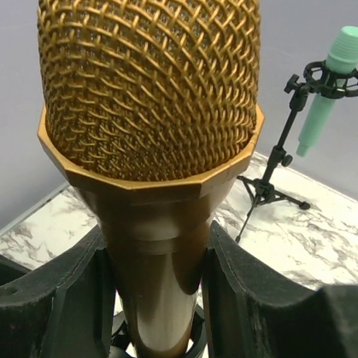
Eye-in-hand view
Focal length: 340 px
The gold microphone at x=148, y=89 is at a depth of 2.4in.
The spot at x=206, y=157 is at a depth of 2.8in.
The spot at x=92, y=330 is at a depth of 3.6in.
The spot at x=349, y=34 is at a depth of 18.7in.
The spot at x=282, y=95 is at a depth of 27.5in.
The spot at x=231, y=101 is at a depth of 2.7in.
